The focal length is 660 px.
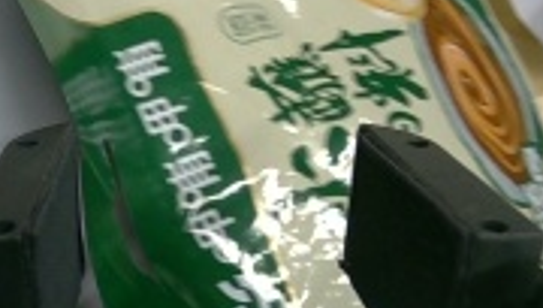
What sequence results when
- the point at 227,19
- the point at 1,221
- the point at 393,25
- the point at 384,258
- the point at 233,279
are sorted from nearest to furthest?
the point at 1,221 < the point at 384,258 < the point at 233,279 < the point at 227,19 < the point at 393,25

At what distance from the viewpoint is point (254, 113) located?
14.0cm

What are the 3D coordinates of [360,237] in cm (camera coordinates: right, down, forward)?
(1.4, 1.4, 11.0)

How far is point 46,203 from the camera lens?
8.1 cm

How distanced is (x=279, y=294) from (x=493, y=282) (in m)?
0.056

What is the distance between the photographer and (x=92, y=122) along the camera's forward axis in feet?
0.401

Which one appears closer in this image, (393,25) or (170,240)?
(170,240)

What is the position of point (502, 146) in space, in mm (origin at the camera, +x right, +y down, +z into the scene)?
(61, -1, 188)

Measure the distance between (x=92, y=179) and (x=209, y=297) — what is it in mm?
31

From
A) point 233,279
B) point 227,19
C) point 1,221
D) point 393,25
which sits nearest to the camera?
point 1,221

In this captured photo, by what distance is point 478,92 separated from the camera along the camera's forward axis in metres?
0.191

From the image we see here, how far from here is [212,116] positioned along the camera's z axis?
13.4cm

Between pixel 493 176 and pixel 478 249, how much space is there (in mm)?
103

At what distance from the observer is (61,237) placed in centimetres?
8.9

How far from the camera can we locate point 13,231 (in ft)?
0.238

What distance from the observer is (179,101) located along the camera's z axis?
132 mm

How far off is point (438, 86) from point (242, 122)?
64 millimetres

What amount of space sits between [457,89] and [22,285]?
5.50 inches

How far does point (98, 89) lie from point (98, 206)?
2.3 cm

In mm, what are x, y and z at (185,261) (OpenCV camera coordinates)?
(-16, 20, 121)

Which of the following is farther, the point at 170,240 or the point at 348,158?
the point at 348,158

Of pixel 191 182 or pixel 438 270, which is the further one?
pixel 191 182

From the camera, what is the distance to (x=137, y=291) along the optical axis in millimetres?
114
